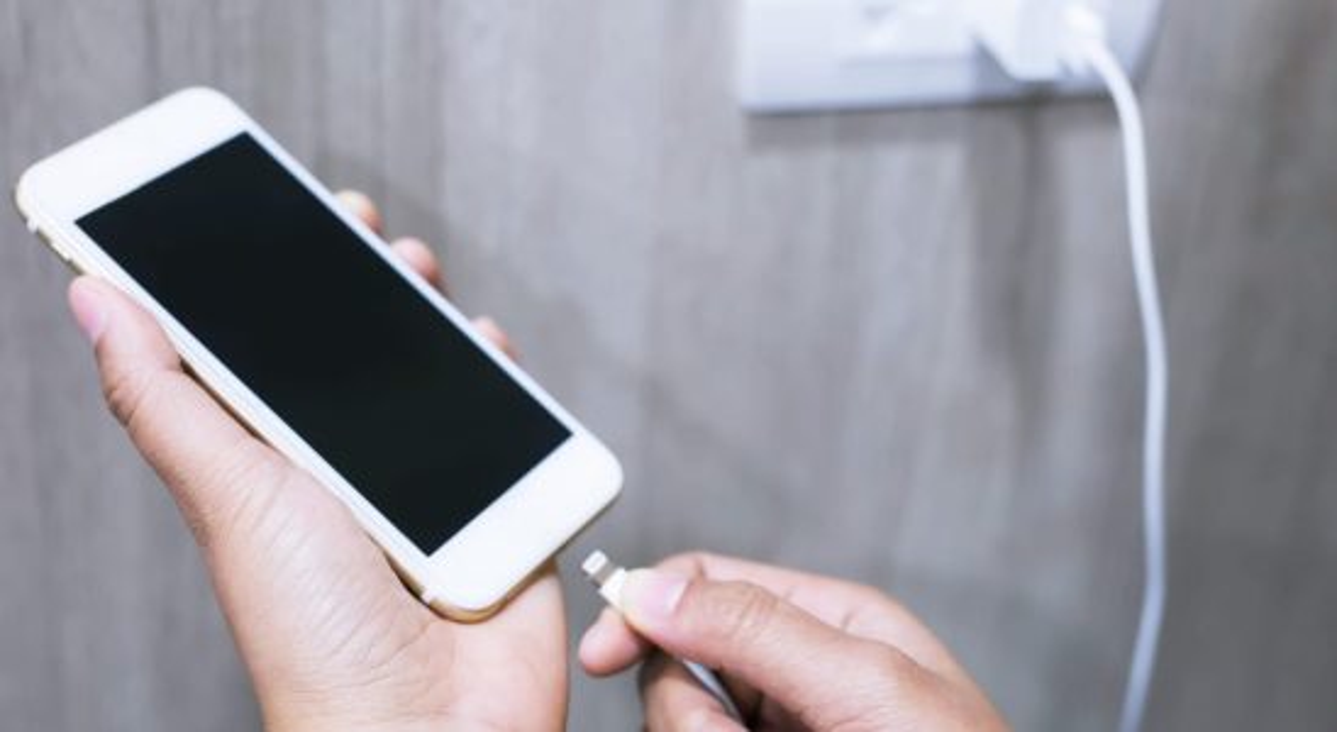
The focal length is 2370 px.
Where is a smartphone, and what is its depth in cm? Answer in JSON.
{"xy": [328, 347], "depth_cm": 49.1}
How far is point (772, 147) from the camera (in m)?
0.53
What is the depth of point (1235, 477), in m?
0.61
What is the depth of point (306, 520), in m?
0.46
